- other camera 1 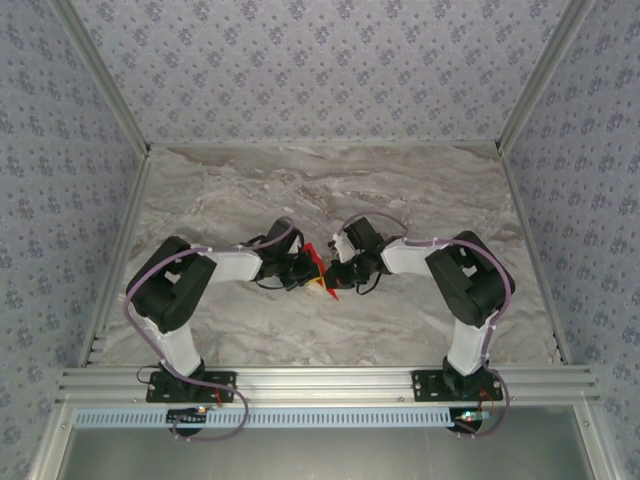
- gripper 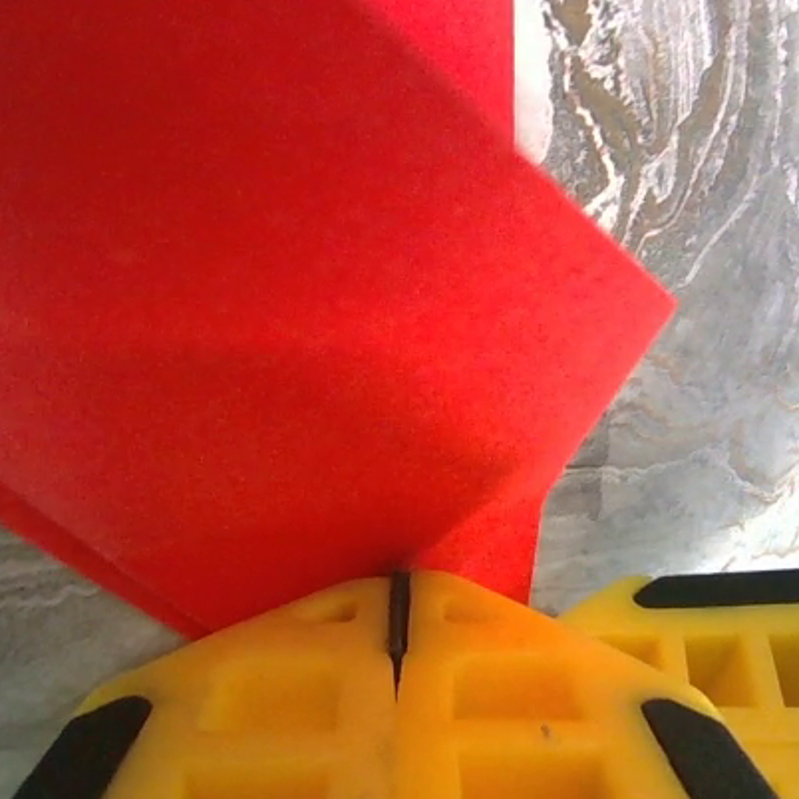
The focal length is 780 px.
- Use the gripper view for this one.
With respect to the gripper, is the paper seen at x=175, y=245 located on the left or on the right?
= left
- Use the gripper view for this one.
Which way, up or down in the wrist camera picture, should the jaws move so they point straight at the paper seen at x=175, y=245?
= up
